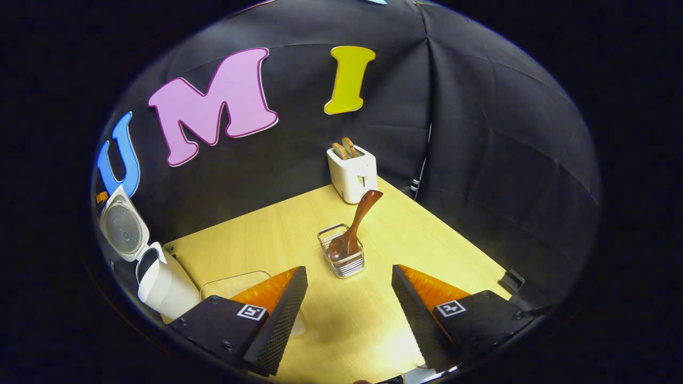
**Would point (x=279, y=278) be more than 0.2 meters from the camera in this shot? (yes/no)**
No

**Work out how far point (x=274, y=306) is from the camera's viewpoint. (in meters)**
Point (x=274, y=306) sits about 0.079 meters away.

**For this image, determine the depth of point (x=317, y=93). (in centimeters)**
Looks like 41.9 centimeters.

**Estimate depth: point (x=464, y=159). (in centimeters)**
I'd estimate 51.6 centimeters.

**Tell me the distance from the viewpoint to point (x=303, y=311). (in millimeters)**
Maybe 284 millimeters.

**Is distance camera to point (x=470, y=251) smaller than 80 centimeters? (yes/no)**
Yes

